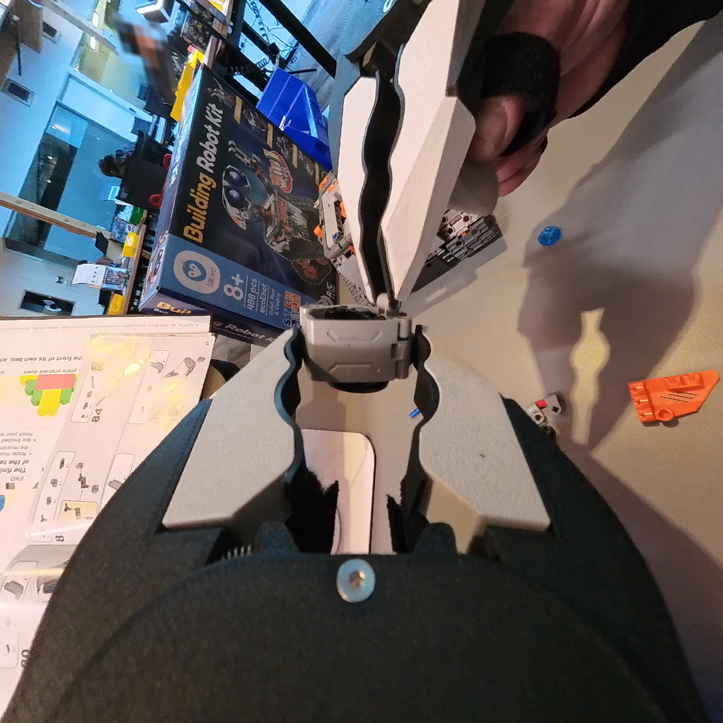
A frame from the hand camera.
<question>So how far away from us is the table at (633, 295) in this picture, in centimetres? Tell me briefly.</question>
<answer>Maybe 21.5 cm.</answer>
<question>Does the surface at (270, 115) appear deeper in the image than the surface at (2, 538)? (yes/no)</question>
<answer>Yes.</answer>
<question>depth of the surface at (375, 40)
In centimetres, please. Answer in a sentence.</question>
<answer>The surface at (375, 40) sits about 13.3 cm away.</answer>
<question>From where this photo was taken, how far away is the surface at (44, 501), in centimetres? Tell me briefly.</question>
<answer>Close to 25.6 cm.</answer>
<question>The surface at (591, 471) vs the surface at (461, 378): is the first one nearer the camera? (yes/no)</question>
<answer>No.</answer>
<question>Tell me the distance between the camera and the surface at (145, 499). In centimetres, please. Tell me briefly.</question>
<answer>6.4 cm from the camera.</answer>
<question>how far is it the surface at (461, 378) to the table at (633, 295)
In centimetres, please. Answer in a sentence.</question>
<answer>They're about 19.8 cm apart.</answer>
